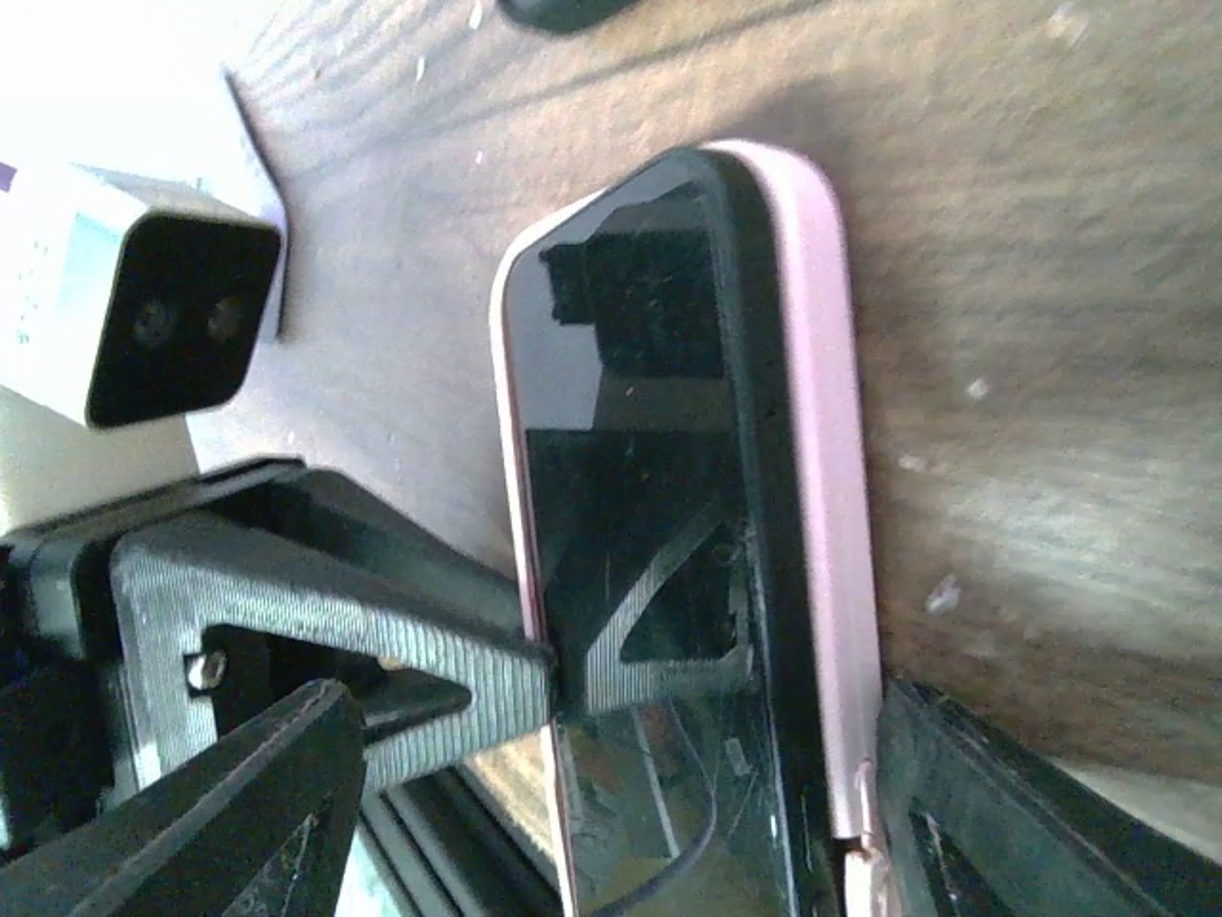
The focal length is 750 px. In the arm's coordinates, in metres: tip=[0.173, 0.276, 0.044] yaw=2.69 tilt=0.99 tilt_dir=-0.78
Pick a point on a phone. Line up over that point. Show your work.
Phone: at (676, 363)
Spot straight below the gripper: (697, 700)
Gap right in the picture ≈ -0.001 m
Gap up in the picture ≈ 0.046 m
Picture right, in the arm's axes = (cos(yaw), sin(yaw)) = (cos(2.69), sin(2.69)) = (-0.900, 0.436)
Picture up, in the arm's axes = (-sin(yaw), cos(yaw)) = (-0.436, -0.900)
Move = gap right × picture right + gap up × picture up = -0.001 × (-0.900, 0.436) + 0.046 × (-0.436, -0.900) = (-0.019, -0.042) m
Goal = tip + move = (0.173, 0.276) + (-0.019, -0.042) = (0.154, 0.234) m
Length of the move = √((-0.019)² + (-0.042)²) = 0.046 m
Lined up already (within 0.02 m)? 0.046 ≥ 0.02, so no
